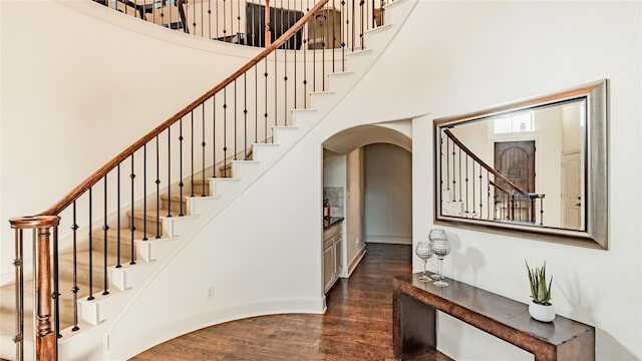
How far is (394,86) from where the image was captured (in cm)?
288

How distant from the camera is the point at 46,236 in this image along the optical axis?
180cm

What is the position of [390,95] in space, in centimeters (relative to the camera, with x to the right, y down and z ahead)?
(64, -78, 291)

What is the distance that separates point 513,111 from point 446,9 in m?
1.01

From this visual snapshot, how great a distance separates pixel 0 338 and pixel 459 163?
11.4 feet

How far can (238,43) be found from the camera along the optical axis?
4.44m

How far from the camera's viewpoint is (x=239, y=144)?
4352mm

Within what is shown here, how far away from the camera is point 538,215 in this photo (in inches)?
74.0

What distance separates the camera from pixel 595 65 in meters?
1.59

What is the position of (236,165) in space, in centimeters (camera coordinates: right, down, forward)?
(-86, -15, 320)

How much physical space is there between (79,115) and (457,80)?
357 centimetres

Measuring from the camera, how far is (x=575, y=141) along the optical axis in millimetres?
1697

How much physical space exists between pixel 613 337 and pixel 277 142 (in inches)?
113

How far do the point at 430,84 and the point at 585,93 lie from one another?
1116 millimetres

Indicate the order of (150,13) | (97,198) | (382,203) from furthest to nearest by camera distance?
1. (382,203)
2. (150,13)
3. (97,198)

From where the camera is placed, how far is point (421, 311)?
2541mm

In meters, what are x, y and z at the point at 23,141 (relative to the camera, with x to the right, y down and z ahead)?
(-2.66, -0.35, 2.82)

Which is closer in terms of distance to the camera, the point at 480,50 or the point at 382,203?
the point at 480,50

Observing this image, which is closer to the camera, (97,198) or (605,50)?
(605,50)

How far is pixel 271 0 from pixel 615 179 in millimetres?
5403

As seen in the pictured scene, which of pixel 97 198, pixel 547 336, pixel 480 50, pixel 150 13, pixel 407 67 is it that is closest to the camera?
pixel 547 336

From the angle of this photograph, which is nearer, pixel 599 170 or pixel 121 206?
pixel 599 170

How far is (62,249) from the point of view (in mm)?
3084
